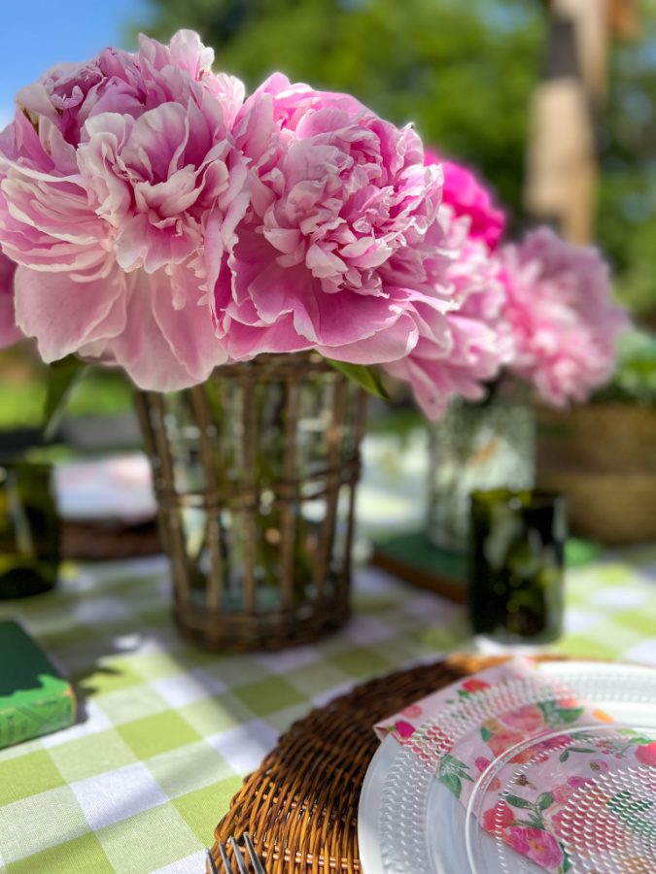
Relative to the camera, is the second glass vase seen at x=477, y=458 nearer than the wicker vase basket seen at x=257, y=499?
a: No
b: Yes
a: No

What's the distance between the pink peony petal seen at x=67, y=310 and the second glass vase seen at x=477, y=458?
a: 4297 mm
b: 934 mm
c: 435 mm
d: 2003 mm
c: 435 mm

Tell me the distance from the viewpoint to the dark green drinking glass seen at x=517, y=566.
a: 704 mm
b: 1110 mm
a: 704 mm

